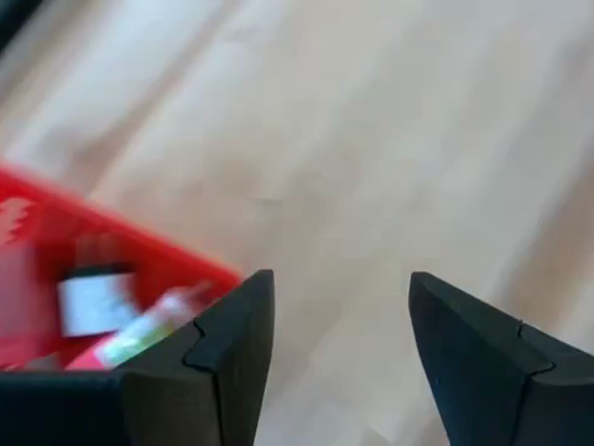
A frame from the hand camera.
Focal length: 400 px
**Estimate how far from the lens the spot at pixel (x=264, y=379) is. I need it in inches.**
about 3.7 in

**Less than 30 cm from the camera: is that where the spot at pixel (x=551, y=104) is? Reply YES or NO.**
YES

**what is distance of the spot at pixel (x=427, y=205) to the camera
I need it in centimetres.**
about 23.3 cm

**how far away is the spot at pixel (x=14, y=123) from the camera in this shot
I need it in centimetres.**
about 24.2 cm

